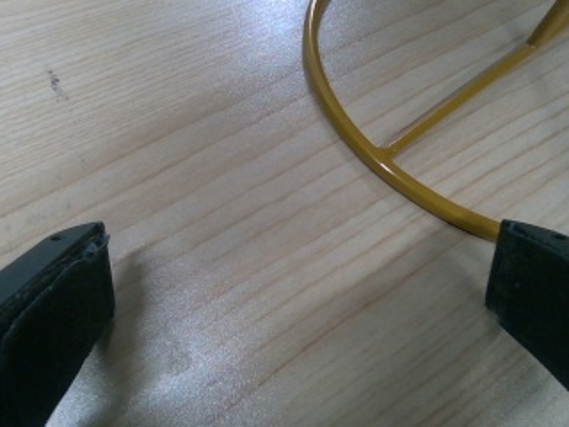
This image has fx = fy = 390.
Has the point at 553,308 got more than 5 in of space between it and the camera? (yes/no)
Answer:
no
Estimate depth: the point at 345,171. Measure in inches. A rough figure will do.
Answer:
~5 in
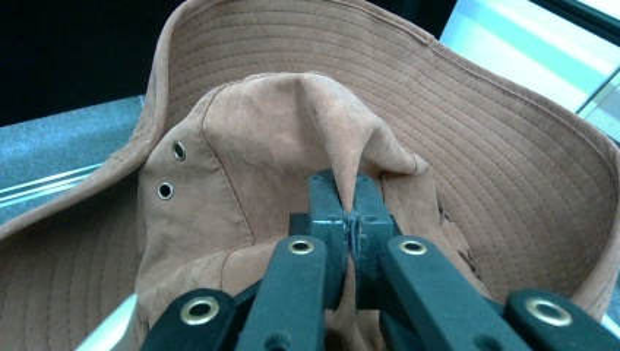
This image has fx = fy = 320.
Has the point at 37,154 got more than 25 in of space between it and the camera? (yes/no)
Answer:
yes
Estimate depth: the point at 528,76. Measure in inches. A rough figure will do.
Answer:
~49 in
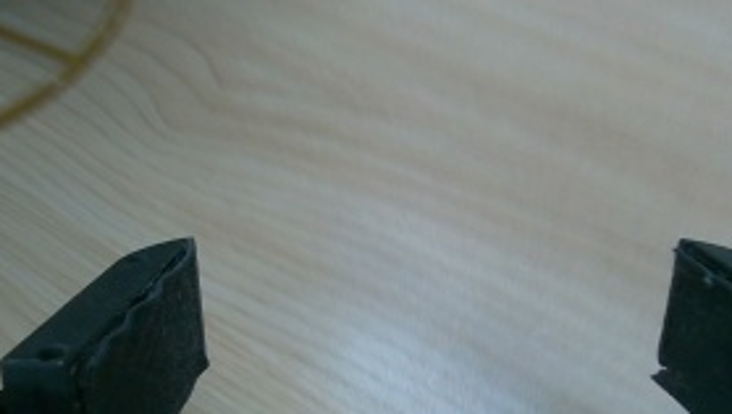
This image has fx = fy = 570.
Has the point at 641,51 got more than 4.4 in of space between it and the camera? (yes/no)
Answer:
yes
Estimate depth: the point at 478,331. Measure in inches. A rough figure will do.
Answer:
~6 in
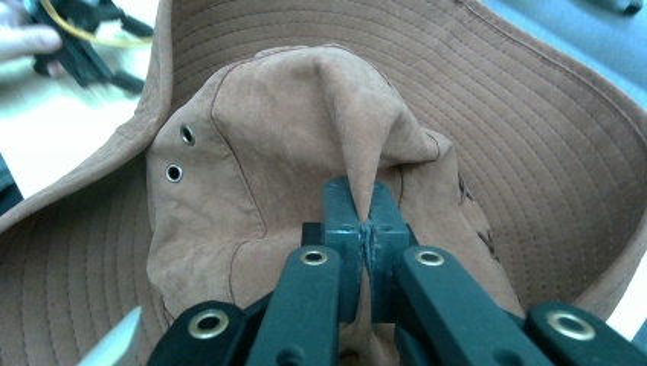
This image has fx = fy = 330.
Has the point at 26,127 got more than 9 in of space between it and the camera? (yes/no)
Answer:
yes
Estimate depth: the point at 77,70. Measure in inches. A rough figure will do.
Answer:
~15 in
